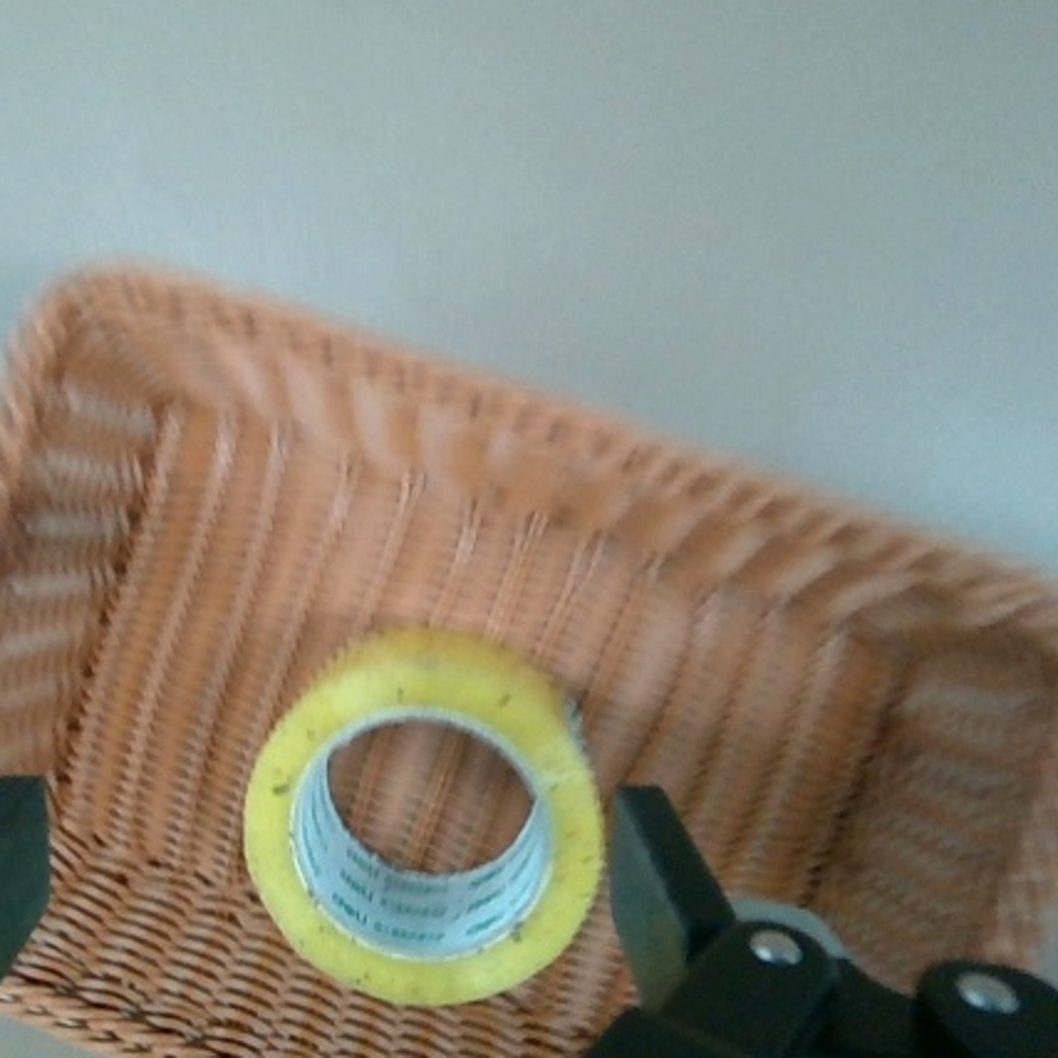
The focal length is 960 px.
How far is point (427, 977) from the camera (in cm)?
30.4
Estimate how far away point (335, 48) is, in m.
0.34
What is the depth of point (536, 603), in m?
0.34
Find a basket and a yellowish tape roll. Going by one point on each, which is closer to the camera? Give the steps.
Basket: at (226, 486), depth ≈ 35.0 cm
Yellowish tape roll: at (402, 935), depth ≈ 31.4 cm
Depths: 31.4 < 35.0
Answer: yellowish tape roll
